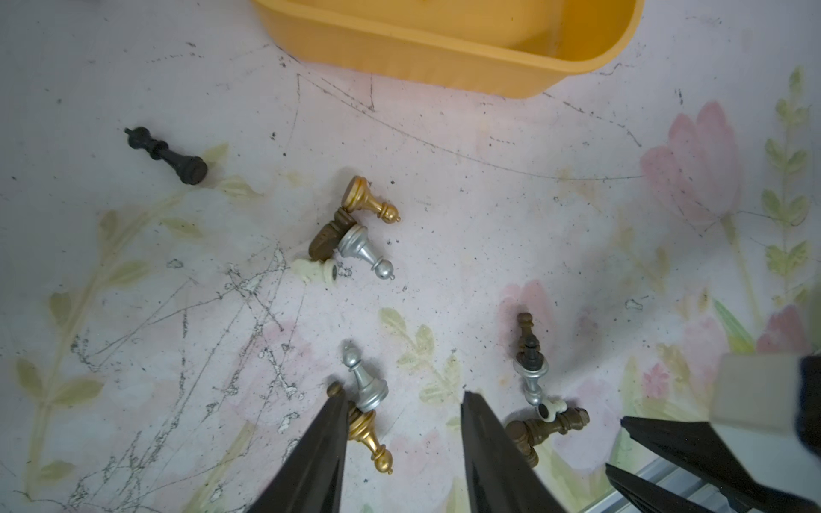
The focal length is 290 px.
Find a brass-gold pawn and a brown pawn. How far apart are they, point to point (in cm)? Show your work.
Brass-gold pawn: pixel (360, 421), depth: about 19.5 cm
Brown pawn: pixel (326, 241), depth: about 19.3 cm
Difference across the image: about 11.7 cm
Depth difference = 19.5 - 19.3 = 0.2 cm
Distance = sqrt(difference across the image^2 + depth difference^2) = sqrt(11.7^2 + 0.2^2) = 11.7 cm
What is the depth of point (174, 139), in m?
0.190
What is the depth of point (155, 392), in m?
0.194
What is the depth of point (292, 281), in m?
0.205
